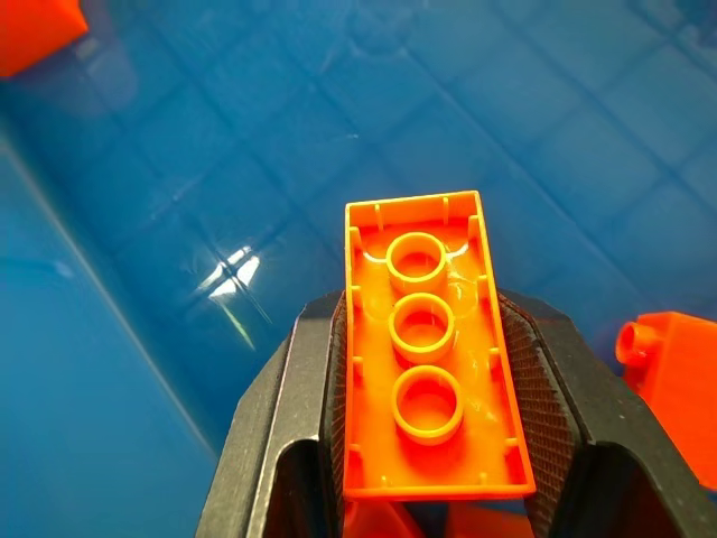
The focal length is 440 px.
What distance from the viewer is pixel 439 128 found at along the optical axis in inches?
5.27

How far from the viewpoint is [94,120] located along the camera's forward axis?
142 mm

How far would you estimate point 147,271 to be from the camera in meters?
0.13

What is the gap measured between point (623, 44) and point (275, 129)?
0.11 meters

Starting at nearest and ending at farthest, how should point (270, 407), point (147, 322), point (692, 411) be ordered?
point (270, 407), point (692, 411), point (147, 322)

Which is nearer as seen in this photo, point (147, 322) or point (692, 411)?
point (692, 411)

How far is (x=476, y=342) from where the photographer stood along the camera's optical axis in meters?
0.09

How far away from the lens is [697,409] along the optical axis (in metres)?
0.09

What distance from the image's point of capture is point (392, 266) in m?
0.10

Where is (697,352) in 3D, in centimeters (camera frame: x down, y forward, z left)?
(1.8, 9.3, -7.3)

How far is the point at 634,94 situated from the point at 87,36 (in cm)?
17.7

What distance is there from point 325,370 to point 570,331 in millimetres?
43

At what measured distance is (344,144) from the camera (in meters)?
0.14

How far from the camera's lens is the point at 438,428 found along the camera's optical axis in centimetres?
7.7

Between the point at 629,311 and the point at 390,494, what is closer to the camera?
the point at 390,494

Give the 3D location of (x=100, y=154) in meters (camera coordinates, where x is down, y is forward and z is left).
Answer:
(-0.036, 0.139, 0.080)

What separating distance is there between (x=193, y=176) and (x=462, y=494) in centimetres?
11.3

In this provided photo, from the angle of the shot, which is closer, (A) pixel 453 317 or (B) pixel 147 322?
(A) pixel 453 317

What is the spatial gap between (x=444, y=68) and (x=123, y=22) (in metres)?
0.11

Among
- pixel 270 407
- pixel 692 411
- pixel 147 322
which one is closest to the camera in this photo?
pixel 270 407

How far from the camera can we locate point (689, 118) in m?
0.13

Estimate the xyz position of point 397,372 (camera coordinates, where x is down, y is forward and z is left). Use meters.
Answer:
(0.020, 0.087, -0.009)
